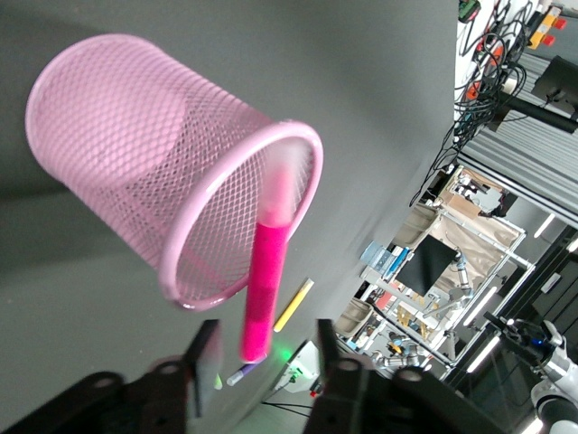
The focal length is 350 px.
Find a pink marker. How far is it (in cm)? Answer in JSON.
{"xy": [275, 210], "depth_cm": 14.9}
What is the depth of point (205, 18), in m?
0.183
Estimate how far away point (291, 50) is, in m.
0.255
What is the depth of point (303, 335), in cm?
119.7
